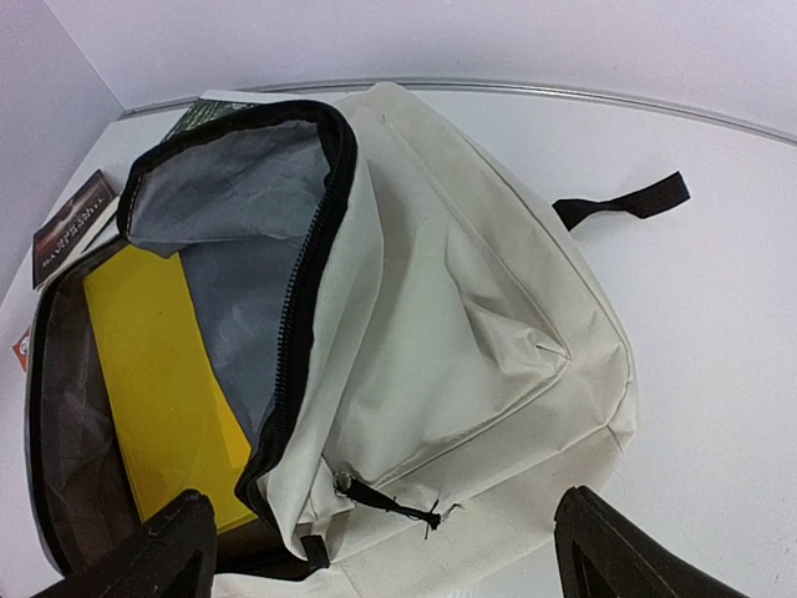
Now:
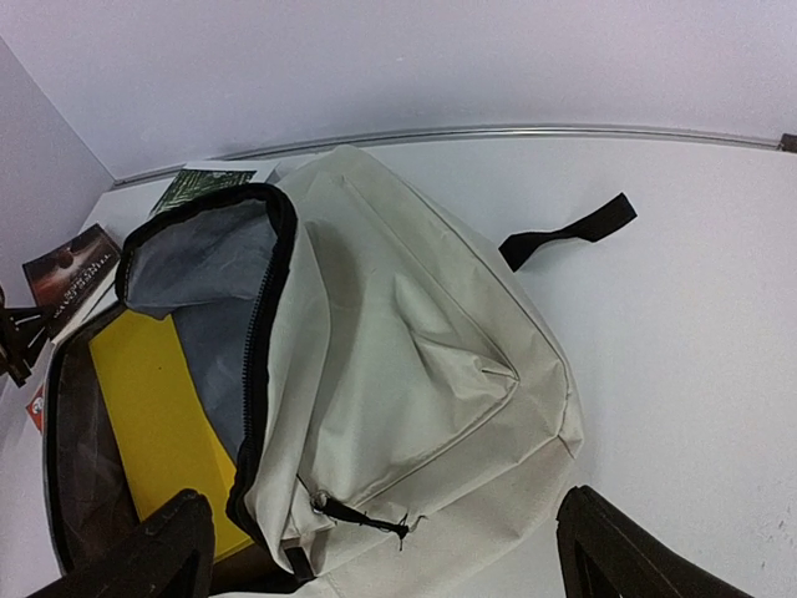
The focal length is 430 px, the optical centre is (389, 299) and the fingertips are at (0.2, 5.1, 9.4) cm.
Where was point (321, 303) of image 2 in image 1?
[377, 251]
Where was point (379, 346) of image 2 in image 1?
[425, 308]
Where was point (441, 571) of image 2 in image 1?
[467, 563]
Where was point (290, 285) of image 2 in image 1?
[347, 225]
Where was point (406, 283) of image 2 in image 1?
[458, 238]
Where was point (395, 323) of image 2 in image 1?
[445, 282]
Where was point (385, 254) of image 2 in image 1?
[435, 203]
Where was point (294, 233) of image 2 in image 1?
[354, 162]
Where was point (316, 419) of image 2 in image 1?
[350, 388]
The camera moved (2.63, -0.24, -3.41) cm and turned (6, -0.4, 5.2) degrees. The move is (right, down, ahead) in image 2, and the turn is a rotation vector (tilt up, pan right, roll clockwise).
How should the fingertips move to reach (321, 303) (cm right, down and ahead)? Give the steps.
Same point in image 1: (377, 251)
Lens distortion: small
With the camera's turn undone = (377, 251) rotated by (-6, 0.4, -5.2) degrees = (378, 297)
Disparity in x = 378 - 321 = 57 px
Pixels from centre = 378 - 389 = -11 px
Depth = (focal length × move right - pixels from centre × move ahead) / disparity = (430 × 2.63 - (-11) × (-3.41)) / 57 = (1130.9 - 37.51) / 57 = 1093.39 / 57 = 19.2 cm
Right of the camera = (x - centre x) × depth / focal length = (321 - 389) × 19.2 / 430 = -3.0 cm
Down from the camera = (y - centre y) × depth / focal length = (303 - 299) × 19.2 / 430 = 0.2 cm
Offset = (right, down, depth) - fingertips = (-3.0, 0.2, 19.2) - (0.2, 5.1, 9.4) = (-3.2, -4.9, 9.8) cm
If I closed now, would that point be between the fingertips? no
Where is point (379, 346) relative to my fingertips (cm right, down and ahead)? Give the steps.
Same point in image 1: (425, 308)
Lens distortion: small
With the camera's turn undone = (425, 308) rotated by (-6, 0.4, -5.2) degrees = (431, 350)
Disparity in x = 431 - 379 = 52 px
Pixels from centre = 431 - 389 = 42 px
Depth = (focal length × move right - pixels from centre × move ahead) / disparity = (430 × 2.63 - 42 × (-3.41)) / 52 = (1130.9 - (-143.22)) / 52 = 1274.12 / 52 = 24.5 cm
Right of the camera = (x - centre x) × depth / focal length = (379 - 389) × 24.5 / 430 = -0.6 cm
Down from the camera = (y - centre y) × depth / focal length = (346 - 299) × 24.5 / 430 = 2.7 cm
Offset = (right, down, depth) - fingertips = (-0.6, 2.7, 24.5) - (0.2, 5.1, 9.4) = (-0.8, -2.4, 15.1) cm
If I closed now, would that point be between the fingertips? no
